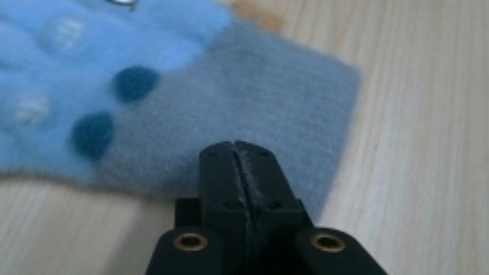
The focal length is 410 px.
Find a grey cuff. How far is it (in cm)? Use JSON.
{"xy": [241, 113], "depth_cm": 12.4}
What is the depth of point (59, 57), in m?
0.130
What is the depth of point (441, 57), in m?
0.154
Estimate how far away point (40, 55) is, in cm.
13.0
